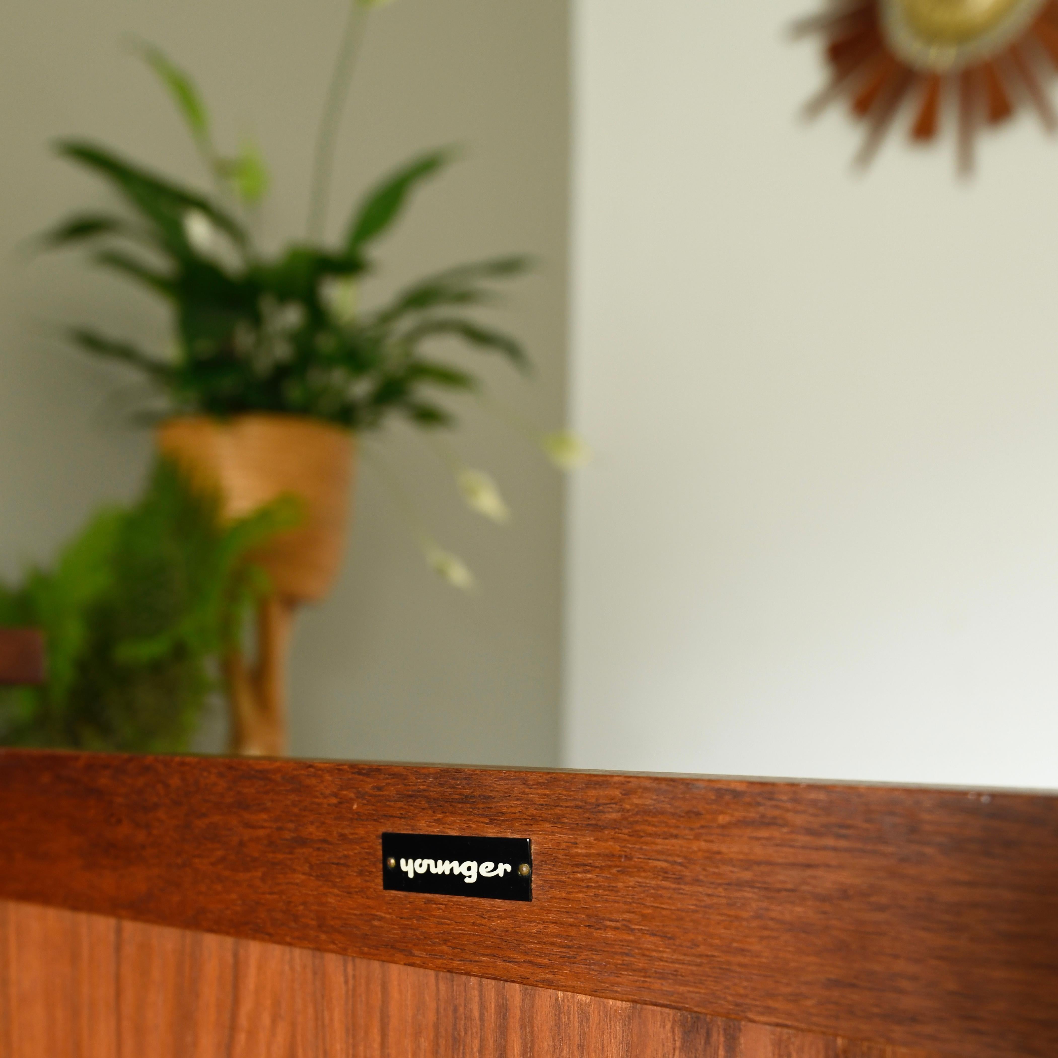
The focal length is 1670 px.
Along the optical axis, the point at (272, 780) is offset behind the point at (1021, 859) by 87 millimeters.
Going straight from the point at (1021, 859) to the black maker's label seen at (458, 866) covers 160 millimeters.
Measured from the camera, the black maker's label is 490 millimeters away.
